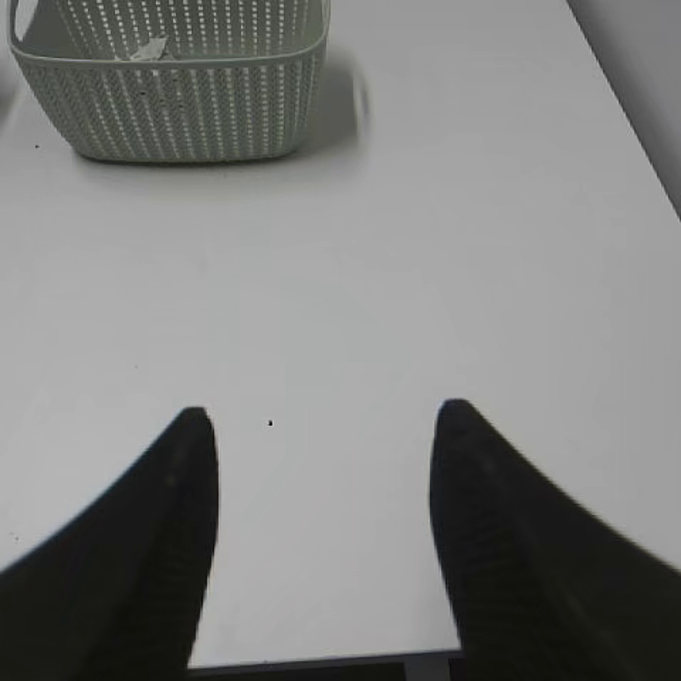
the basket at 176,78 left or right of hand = left
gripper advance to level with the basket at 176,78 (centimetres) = 35.4
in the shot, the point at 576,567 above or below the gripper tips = below
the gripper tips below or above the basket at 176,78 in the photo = below
